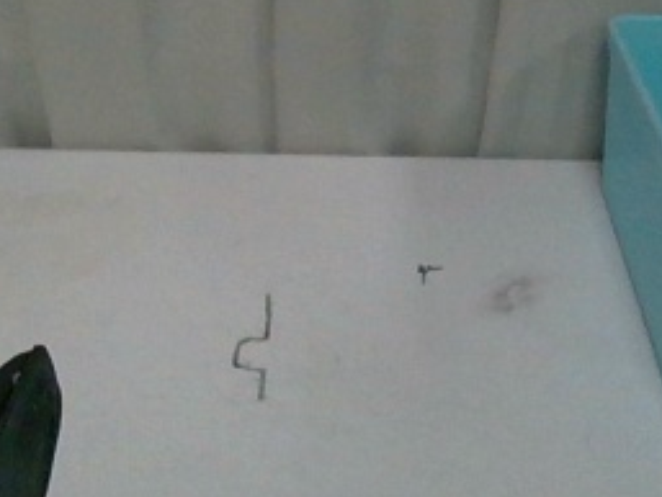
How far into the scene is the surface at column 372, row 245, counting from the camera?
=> The camera is 542 mm from the surface at column 372, row 245.
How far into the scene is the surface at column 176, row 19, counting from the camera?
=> The camera is 553 mm from the surface at column 176, row 19.
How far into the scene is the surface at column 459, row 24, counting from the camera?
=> The camera is 549 mm from the surface at column 459, row 24.
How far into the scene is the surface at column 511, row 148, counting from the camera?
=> The camera is 604 mm from the surface at column 511, row 148.
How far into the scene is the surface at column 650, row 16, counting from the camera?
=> The camera is 530 mm from the surface at column 650, row 16.
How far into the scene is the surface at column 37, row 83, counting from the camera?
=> The camera is 591 mm from the surface at column 37, row 83.
